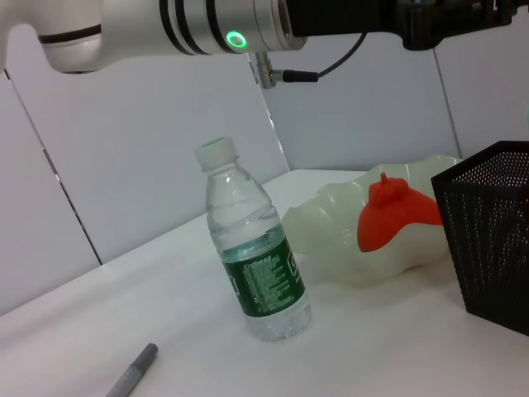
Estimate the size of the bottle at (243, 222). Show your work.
Actual size: about 17.6 cm
Edge pixels: (211, 141), (289, 336)
Size in the image = sqrt((289 - 211)^2 + (336 - 141)^2) = 210 px
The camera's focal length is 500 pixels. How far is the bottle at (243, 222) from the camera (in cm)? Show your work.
Depth = focal length * actual size / size in the image = 500 * 17.6 / 210 = 41.9 cm
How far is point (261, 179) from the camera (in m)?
0.991
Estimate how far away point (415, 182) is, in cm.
57.0
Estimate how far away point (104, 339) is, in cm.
56.0
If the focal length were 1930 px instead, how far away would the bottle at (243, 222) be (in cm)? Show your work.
Depth = focal length * actual size / size in the image = 1930 * 17.6 / 210 = 161.8 cm
